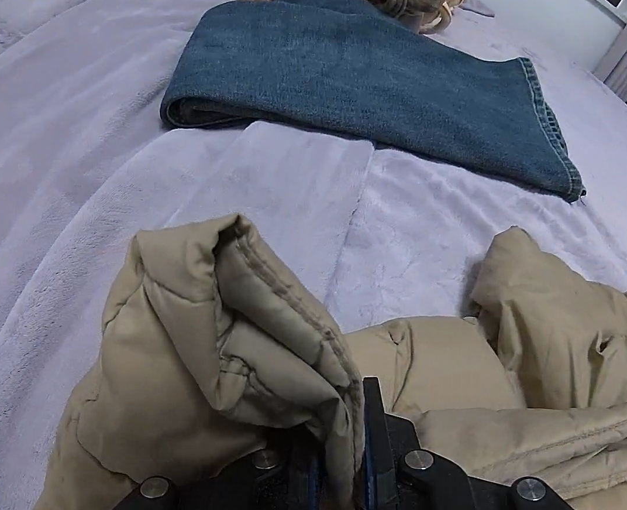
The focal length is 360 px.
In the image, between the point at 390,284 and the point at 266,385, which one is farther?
the point at 390,284

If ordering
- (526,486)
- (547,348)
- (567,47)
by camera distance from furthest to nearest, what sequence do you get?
(567,47)
(547,348)
(526,486)

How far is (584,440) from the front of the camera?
0.354 ft

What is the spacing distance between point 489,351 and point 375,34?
1.157 ft

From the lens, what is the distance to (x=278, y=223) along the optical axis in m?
0.224

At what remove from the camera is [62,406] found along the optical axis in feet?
0.438

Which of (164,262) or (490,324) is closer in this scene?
(164,262)

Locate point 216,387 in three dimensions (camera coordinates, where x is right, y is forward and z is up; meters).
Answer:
(-0.020, 0.069, -0.027)

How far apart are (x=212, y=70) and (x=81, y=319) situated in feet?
0.753

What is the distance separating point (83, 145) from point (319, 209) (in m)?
0.187

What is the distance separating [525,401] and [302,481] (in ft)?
0.525

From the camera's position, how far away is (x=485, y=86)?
0.367 metres

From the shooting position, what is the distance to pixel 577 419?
0.116 m

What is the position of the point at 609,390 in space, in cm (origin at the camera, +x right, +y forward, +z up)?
(17.1, 14.6, -7.4)

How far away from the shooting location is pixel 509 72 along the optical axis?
0.379 metres

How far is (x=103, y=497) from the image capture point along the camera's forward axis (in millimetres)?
78

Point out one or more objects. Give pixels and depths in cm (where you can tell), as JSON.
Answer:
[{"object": "lilac bed", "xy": [19, 247]}, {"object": "beige puffer jacket", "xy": [563, 365], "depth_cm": 15.5}]

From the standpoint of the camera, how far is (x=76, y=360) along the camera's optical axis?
14.9 centimetres
